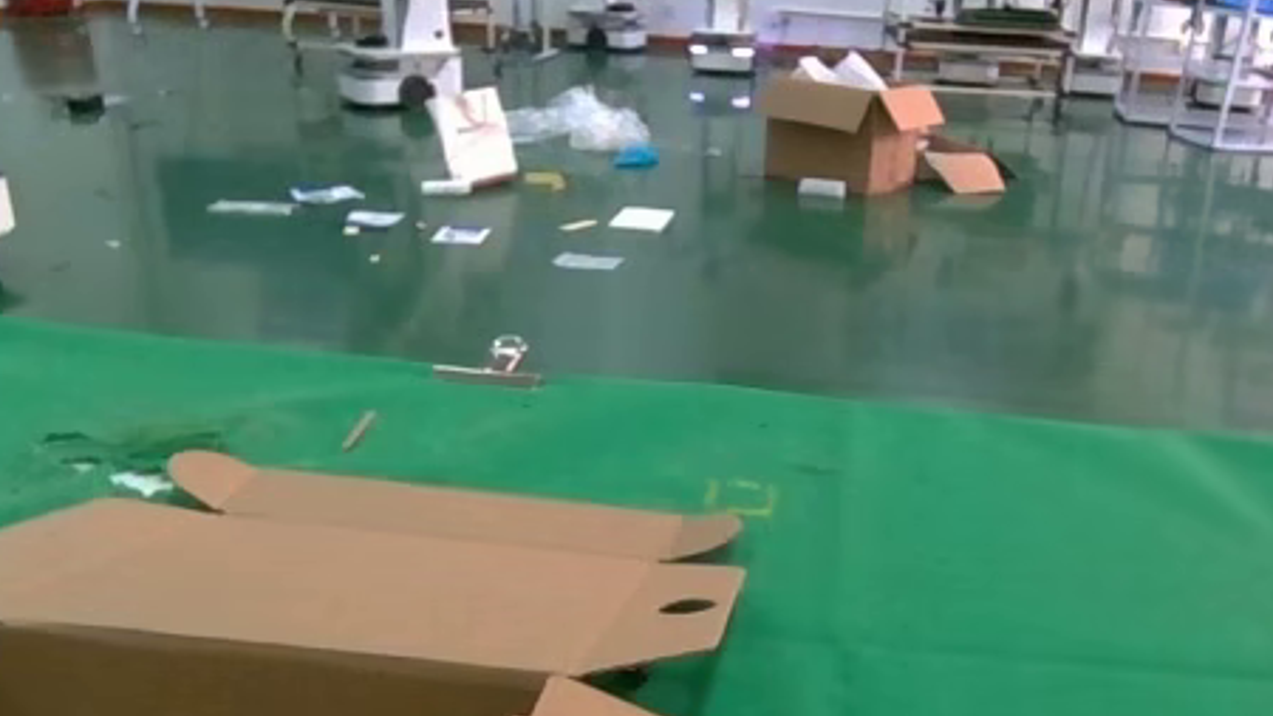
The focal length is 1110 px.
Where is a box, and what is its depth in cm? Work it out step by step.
Position in the image: (833, 131)
Opposite edges: (768, 131), (917, 142)
Span in the image = √((917 − 768)² + (142 − 131)²) = 149 px
Physical span ≈ 55.1 cm
Distance from the camera = focal length × physical span ÷ span in the image = 1110 × 55.1 ÷ 149 = 410.5 cm
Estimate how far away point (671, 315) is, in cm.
286.6
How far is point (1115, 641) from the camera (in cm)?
52.3
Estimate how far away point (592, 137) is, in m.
4.455
